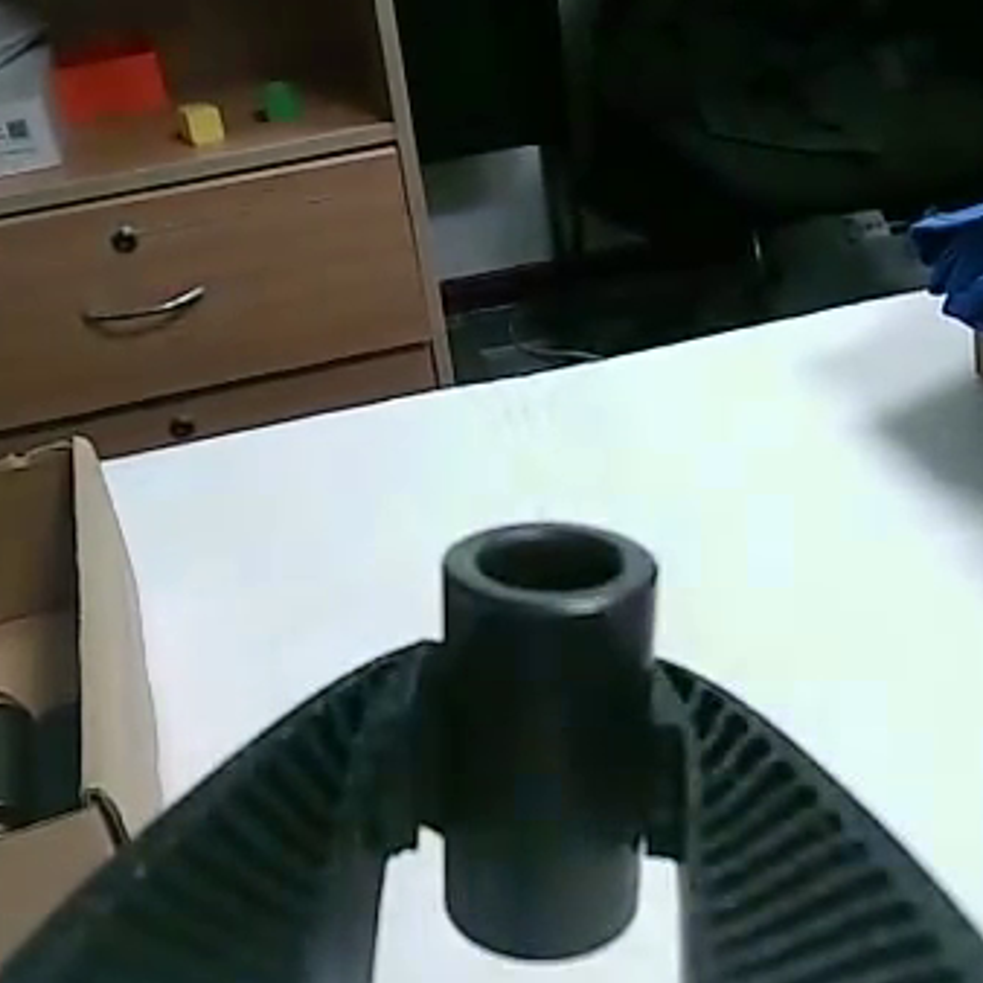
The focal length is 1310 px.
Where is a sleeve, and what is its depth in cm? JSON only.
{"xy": [548, 638], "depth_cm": 11.8}
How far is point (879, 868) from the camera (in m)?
0.101
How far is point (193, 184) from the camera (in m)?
1.004
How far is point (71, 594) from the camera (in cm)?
36.5
